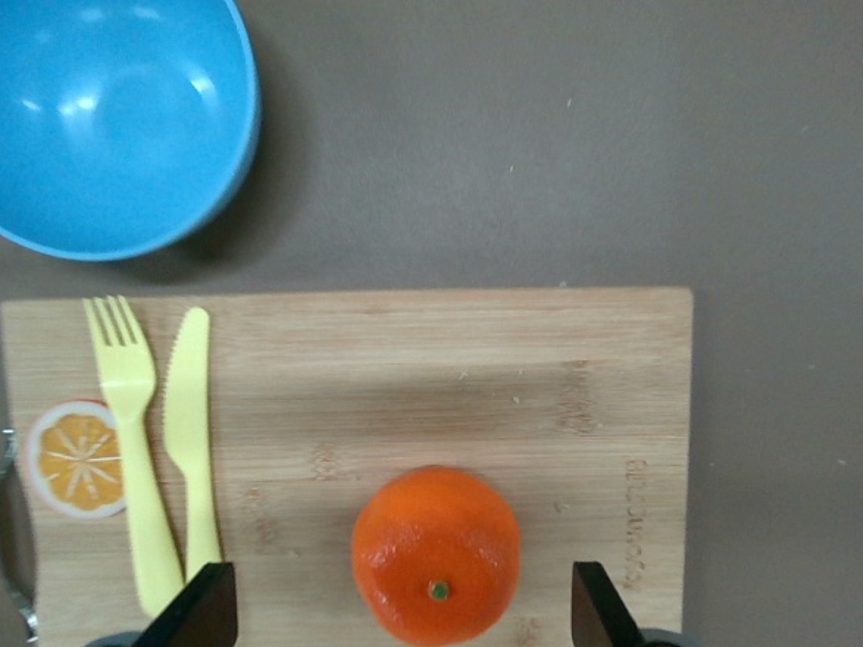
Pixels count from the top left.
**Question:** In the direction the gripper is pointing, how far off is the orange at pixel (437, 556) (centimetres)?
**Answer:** 6.1

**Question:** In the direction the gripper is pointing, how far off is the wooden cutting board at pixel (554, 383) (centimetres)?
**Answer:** 11.5

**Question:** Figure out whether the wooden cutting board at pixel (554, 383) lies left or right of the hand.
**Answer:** right

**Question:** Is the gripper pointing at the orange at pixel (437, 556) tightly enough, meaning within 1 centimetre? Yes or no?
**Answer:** No.

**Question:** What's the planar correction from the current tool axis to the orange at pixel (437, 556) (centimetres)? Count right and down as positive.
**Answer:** 0.9, 2.2

